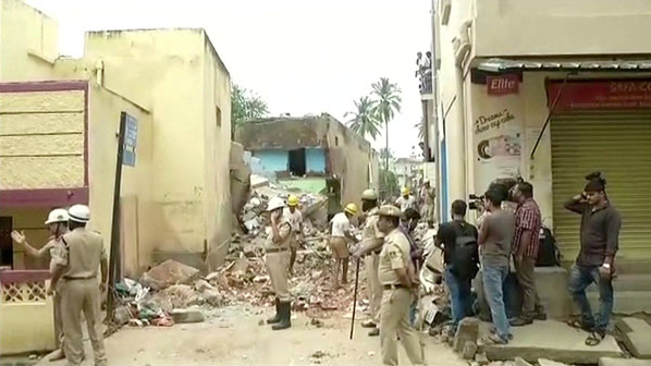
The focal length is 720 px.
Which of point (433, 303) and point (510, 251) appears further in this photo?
point (433, 303)

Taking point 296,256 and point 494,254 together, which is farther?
point 296,256

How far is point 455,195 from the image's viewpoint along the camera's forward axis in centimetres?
1108

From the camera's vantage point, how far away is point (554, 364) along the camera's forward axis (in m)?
7.05

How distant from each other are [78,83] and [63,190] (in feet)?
4.63

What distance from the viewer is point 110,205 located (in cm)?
1070

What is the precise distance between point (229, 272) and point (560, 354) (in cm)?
831

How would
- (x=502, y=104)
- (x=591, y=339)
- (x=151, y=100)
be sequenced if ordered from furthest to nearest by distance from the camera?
1. (x=151, y=100)
2. (x=502, y=104)
3. (x=591, y=339)

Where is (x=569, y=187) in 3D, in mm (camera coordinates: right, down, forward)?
(3206, 64, 9453)

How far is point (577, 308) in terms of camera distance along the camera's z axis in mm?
8413

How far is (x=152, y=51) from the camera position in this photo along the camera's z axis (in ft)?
45.9

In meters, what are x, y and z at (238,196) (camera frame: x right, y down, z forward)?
(-2.26, 0.35, 18.78)

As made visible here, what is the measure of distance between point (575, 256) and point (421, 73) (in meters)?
13.0

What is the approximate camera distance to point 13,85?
30.5ft

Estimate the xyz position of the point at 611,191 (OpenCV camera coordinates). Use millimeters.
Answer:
(3742, 107, 9437)

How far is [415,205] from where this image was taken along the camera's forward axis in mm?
19406

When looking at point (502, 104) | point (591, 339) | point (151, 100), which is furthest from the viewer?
point (151, 100)

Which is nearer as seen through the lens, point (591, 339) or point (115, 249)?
point (591, 339)

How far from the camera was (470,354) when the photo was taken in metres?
7.39

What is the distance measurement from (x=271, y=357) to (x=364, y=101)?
59151mm

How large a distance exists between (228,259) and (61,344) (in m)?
8.22

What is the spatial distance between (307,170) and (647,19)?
2109cm

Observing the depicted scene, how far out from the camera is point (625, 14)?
858 cm
